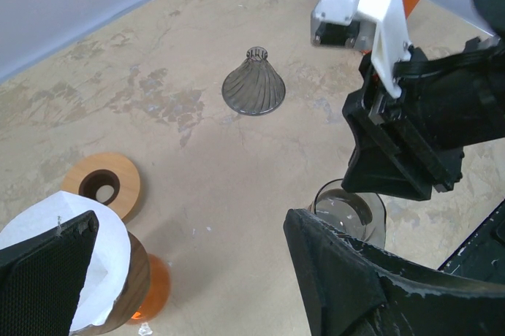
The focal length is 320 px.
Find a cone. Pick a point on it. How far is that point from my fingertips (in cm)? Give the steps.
Where the fingertips would meet: pixel (197, 216), depth ≈ 14.8 cm
Cone: pixel (253, 87), depth ≈ 52.5 cm
Ahead = object depth − fingertip depth = 52.5 − 14.8 = 37.7 cm
Right of the fingertips ≈ 7.4 cm
Down from the fingertips ≈ -15.3 cm
Straight-line distance = √(ahead² + right² + down²) = √(37.7² + 7.4² + (-15.3)²) = 41.4 cm
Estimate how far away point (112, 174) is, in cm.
46.6
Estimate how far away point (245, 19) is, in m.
0.628
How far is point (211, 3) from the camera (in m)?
0.656
